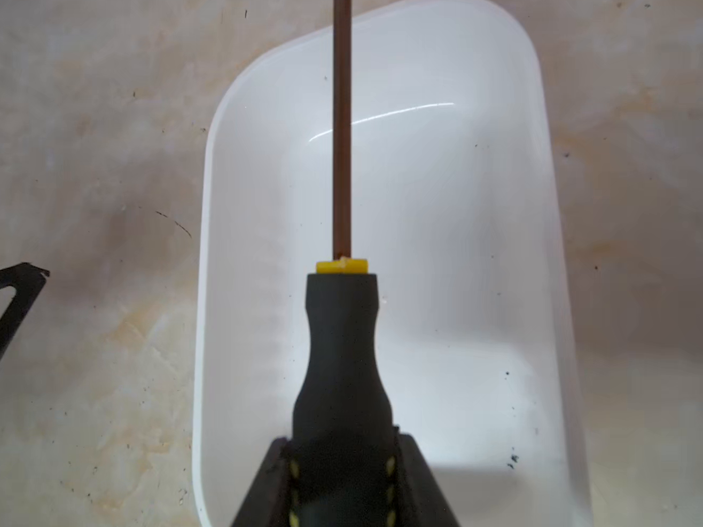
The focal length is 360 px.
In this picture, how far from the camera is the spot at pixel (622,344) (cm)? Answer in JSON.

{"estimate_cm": 17.3}

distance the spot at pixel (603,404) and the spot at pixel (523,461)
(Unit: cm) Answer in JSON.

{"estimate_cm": 4.5}

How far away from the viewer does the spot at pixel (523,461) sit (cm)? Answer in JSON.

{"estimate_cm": 18.1}

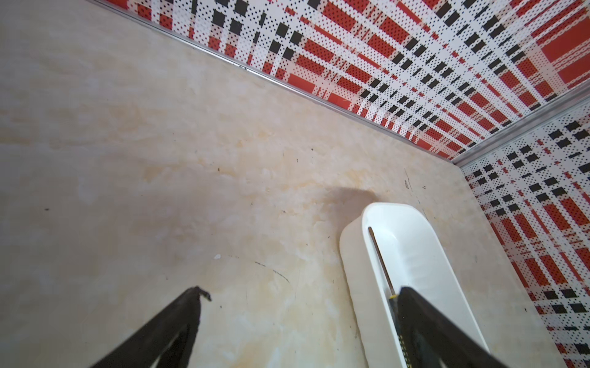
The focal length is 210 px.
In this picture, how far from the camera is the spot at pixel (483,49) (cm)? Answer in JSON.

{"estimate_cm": 46.2}

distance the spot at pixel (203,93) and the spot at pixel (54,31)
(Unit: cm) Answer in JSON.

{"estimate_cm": 16.7}

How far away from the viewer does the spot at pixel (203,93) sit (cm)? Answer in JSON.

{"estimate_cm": 31.5}

